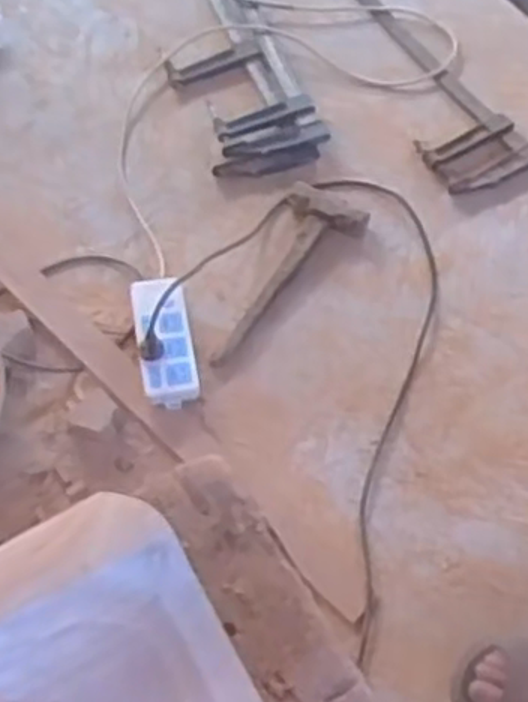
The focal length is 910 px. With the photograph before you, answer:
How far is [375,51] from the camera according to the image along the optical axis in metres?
1.581

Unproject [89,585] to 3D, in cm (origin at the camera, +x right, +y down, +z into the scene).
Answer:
(-7.2, 9.6, 37.6)

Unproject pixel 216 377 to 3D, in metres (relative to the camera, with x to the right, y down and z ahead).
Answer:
(-0.067, 0.037, 1.293)

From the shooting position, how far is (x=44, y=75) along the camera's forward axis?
1.605m

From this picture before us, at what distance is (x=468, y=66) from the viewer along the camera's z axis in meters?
1.557

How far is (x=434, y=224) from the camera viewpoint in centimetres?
140.3

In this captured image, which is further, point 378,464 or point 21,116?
point 21,116

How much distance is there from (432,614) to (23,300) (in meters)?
0.716

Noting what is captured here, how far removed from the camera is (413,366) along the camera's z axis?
1316mm

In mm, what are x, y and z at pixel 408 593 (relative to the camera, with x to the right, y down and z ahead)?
(181, 303, 1149)

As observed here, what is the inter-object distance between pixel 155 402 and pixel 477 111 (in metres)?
0.743

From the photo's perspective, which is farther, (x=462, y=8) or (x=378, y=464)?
(x=462, y=8)

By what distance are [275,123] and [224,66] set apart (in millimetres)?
164

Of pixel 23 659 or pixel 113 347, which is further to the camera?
pixel 113 347

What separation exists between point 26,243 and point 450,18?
841mm

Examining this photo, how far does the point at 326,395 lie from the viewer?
128.2cm

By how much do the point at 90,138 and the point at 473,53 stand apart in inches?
26.66

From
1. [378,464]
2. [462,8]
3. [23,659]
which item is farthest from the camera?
[462,8]

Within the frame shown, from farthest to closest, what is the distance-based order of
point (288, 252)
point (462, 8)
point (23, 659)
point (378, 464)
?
point (462, 8), point (288, 252), point (378, 464), point (23, 659)

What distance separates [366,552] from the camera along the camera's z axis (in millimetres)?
1171

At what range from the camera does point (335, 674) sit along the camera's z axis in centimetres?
46.1

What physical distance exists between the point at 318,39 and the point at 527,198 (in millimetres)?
476

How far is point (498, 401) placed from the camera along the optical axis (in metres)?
1.280
